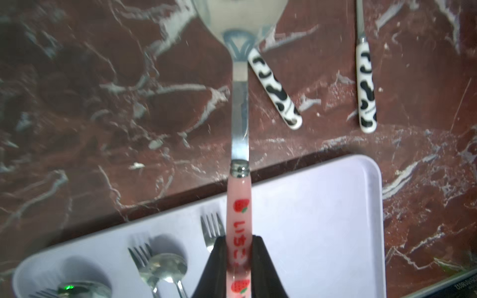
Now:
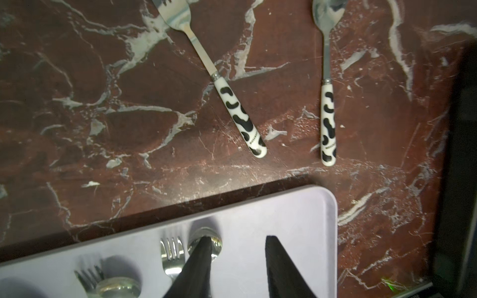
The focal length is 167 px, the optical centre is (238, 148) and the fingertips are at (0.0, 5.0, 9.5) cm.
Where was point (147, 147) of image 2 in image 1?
[184, 126]
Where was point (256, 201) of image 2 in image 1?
[293, 174]
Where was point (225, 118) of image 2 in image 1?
[257, 91]
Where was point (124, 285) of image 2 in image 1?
[172, 261]
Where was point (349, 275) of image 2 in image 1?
[397, 254]
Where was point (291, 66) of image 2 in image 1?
[321, 29]
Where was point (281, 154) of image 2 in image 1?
[316, 124]
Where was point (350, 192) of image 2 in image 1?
[393, 162]
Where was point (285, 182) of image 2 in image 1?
[322, 155]
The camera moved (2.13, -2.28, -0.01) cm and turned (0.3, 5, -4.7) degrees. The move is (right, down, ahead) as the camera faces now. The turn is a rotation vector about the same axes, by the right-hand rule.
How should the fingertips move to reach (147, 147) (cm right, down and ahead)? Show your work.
Same point in image 1: (184, 126)
Lens distortion: small
Corrected for the turn = (184, 126) rotated by (-0.3, -5, 4.7) degrees = (170, 121)
Parallax in y = 121 − 147 = -26 px
Pixels from centre = 121 − 148 = -27 px
Depth = (focal length × move down − pixels from centre × move ahead) / parallax = (167 × (-2.28) − (-27) × (-0.01)) / (-26) = (-380.76 − 0.27) / (-26) = -381.03 / (-26) = 14.7 cm
Right of the camera = (x − centre x) × depth / focal length = (147 − 238) × 14.7 / 167 = -8.0 cm
Down from the camera = (y − centre y) × depth / focal length = (147 − 148) × 14.7 / 167 = -0.1 cm
From the fingertips = (right, down, depth) − fingertips = (-8.0, -0.1, 14.7) − (0.0, 5.0, 9.5) = (-8.0, -5.1, 5.2) cm
Between the fingers? no
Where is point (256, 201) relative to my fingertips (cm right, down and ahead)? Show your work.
Same point in image 1: (293, 174)
Lens distortion: small, but non-square pixels can throw off triangulation
Depth ≈ 17.5 cm
Right of the camera ≈ 1.9 cm
Down from the camera ≈ 5.2 cm
From the fingertips = (right, down, depth) − fingertips = (1.9, 5.2, 17.5) − (0.0, 5.0, 9.5) = (1.9, 0.2, 8.0) cm
Between the fingers? no
